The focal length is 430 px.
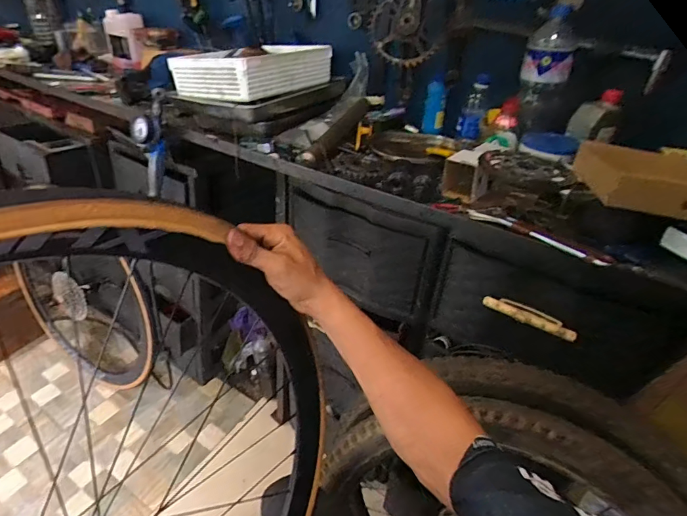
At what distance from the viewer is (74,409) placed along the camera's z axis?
4.473 ft

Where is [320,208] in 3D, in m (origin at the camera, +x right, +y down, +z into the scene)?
(-0.046, -0.099, 0.846)

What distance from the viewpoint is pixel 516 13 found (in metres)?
0.857

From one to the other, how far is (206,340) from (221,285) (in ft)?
0.636

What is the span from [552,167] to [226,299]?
102.2 cm

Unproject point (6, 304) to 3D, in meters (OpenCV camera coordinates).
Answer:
(-1.213, 0.168, 1.498)

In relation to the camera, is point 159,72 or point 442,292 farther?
point 159,72

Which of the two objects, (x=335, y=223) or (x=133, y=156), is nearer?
(x=335, y=223)

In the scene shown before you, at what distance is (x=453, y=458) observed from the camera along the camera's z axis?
426 millimetres

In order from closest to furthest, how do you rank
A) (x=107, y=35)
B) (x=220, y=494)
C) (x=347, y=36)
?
(x=347, y=36)
(x=220, y=494)
(x=107, y=35)

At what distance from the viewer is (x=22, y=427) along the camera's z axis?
1.232 metres

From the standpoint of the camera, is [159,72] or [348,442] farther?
[159,72]

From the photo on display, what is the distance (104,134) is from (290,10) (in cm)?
62.3

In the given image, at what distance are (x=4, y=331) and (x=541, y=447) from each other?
1.751 m

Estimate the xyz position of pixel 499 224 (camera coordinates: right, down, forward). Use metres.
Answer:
(0.252, -0.055, 0.696)

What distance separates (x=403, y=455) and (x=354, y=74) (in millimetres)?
909

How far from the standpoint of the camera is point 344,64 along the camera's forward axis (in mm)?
1058

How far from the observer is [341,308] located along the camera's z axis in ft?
1.528

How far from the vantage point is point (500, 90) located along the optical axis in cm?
87.4

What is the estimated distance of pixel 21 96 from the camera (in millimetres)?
1303

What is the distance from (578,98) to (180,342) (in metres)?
1.179

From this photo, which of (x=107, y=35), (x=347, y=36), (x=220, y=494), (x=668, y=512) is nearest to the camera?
(x=668, y=512)

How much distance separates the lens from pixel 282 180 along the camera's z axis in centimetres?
88.3
